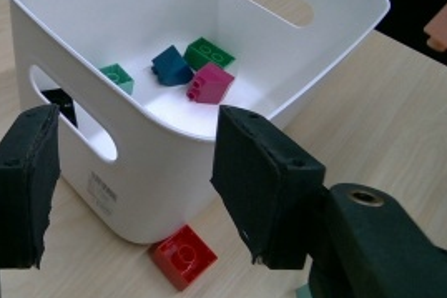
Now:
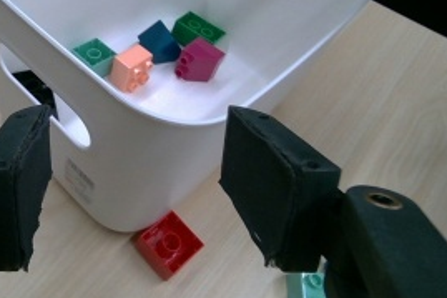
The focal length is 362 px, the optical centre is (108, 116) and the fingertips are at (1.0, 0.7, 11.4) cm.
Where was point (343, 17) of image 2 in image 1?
[347, 46]
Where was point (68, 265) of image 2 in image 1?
[89, 274]
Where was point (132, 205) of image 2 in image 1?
[149, 218]
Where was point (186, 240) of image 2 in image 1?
[201, 253]
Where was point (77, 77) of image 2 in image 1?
[104, 92]
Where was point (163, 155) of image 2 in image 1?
[182, 169]
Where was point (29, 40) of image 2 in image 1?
[60, 60]
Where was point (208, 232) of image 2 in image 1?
[221, 246]
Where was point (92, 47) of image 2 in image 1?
[111, 72]
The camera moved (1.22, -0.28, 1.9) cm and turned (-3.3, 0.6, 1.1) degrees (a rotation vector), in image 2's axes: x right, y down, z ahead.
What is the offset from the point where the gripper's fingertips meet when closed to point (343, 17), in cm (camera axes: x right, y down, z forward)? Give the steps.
In image 1: (347, 46)
Lens distortion: small
With the camera's turn undone = (347, 46) rotated by (3.3, -0.6, -1.1) degrees = (343, 20)
Disparity in y = 20 - 17 = 3 px, too small to triangulate
Estimated depth ~ 28.3 cm
Right of the camera ~ 18.6 cm
Down from the camera ~ -7.8 cm
From the fingertips = (right, down, depth) - fingertips = (18.6, -7.8, 28.3) - (1.0, 0.7, 11.4) = (17.6, -8.5, 16.9) cm
If I closed now, would that point be between the fingertips? no
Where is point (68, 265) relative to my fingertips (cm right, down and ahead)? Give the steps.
In image 1: (89, 274)
Lens distortion: small
With the camera's turn undone = (89, 274) rotated by (3.3, -0.6, -1.1) degrees = (88, 250)
Disparity in x = 88 - 68 = 20 px
Pixels from centre = 88 - 108 = -20 px
Depth = (focal length * move right - pixels from centre * move ahead) / disparity = (362 * 1.22 - (-20) * 1.9) / 20 = (441.64 - (-38)) / 20 = 479.64 / 20 = 24.0 cm
Right of the camera = (x - centre x) * depth / focal length = (68 - 108) * 24.0 / 362 = -2.7 cm
Down from the camera = (y - centre y) * depth / focal length = (265 - 116) * 24.0 / 362 = 9.9 cm
From the fingertips = (right, down, depth) - fingertips = (-2.7, 9.9, 24.0) - (1.0, 0.7, 11.4) = (-3.7, 9.2, 12.6) cm
If I closed now, would that point be between the fingertips? no
